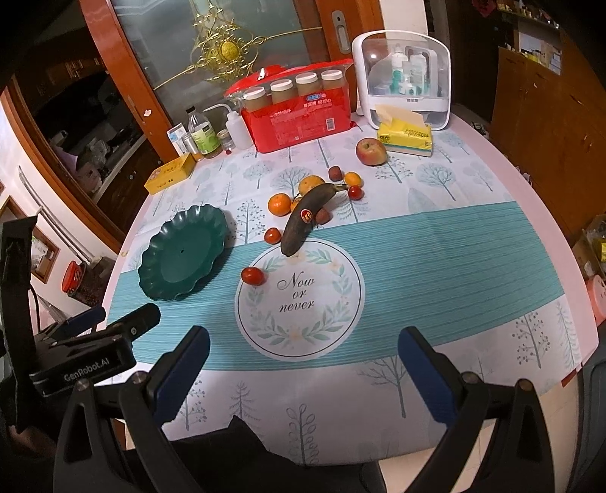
Query: Which sits further from the lens, the point at (473, 120) or the point at (332, 439)?
Result: point at (473, 120)
Query: Quick one: depth of the point at (256, 347) (millimetres)? A rough figure will do.
Result: 313
Query: If you measured straight from the point at (275, 450) to the point at (141, 262) with a ruler, what would you get (millimetres)? A rough figure will do.
Result: 470
Query: Of the point at (397, 236) and the point at (113, 250), which has the smaller depth?
Result: point at (397, 236)
Query: i need the depth for the point at (141, 262)
Give it in millimetres. A rough figure will do.
Result: 441
